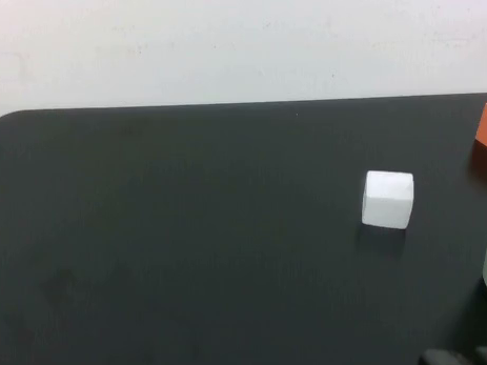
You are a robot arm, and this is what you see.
How about the white cube at column 389, row 190, does it exceed 6 centimeters across?
A. Yes
B. No

B

Camera-to-white cube at column 389, row 190 range?
A. 46.3 centimeters
B. 31.4 centimeters

A

